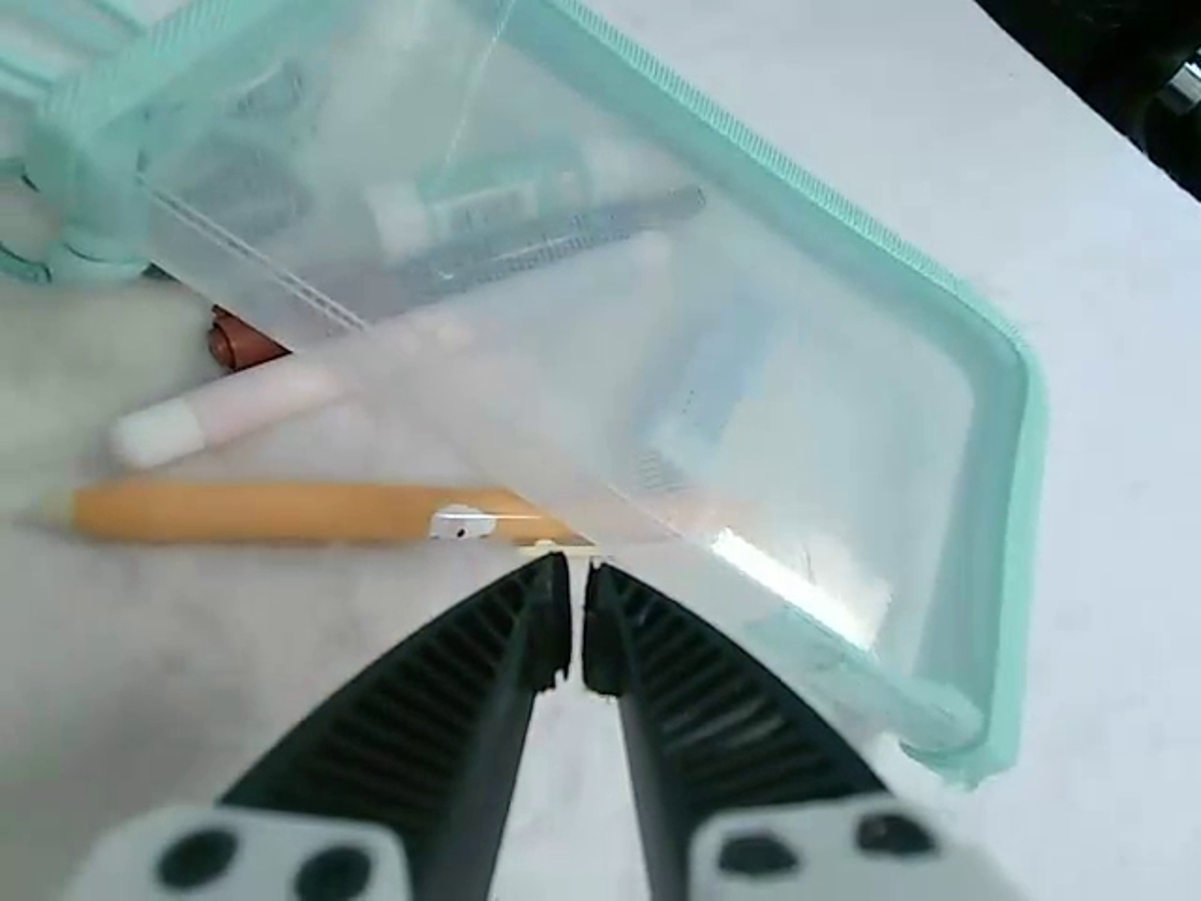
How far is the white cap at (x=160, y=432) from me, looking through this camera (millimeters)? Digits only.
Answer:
161
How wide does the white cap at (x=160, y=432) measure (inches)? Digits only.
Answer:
0.4
